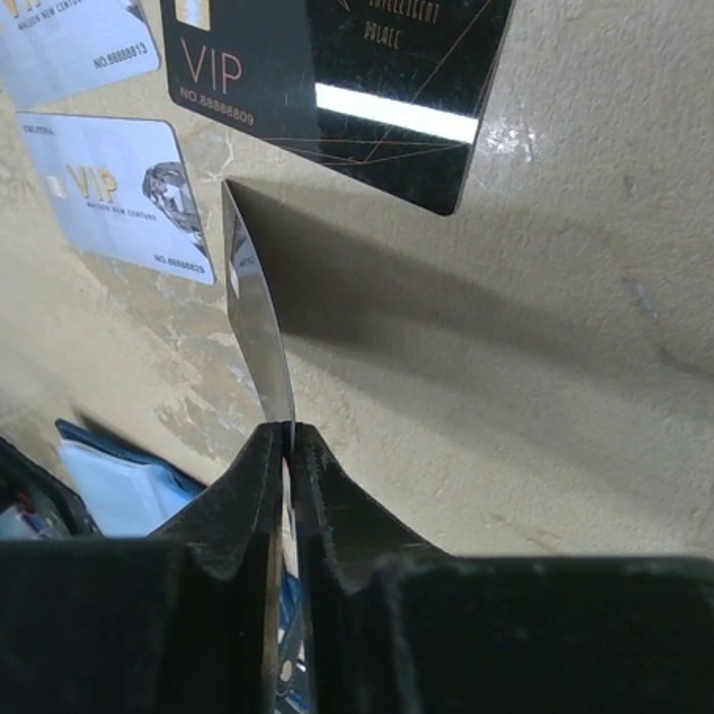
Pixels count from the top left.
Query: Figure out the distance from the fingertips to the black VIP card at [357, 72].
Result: 0.082 metres
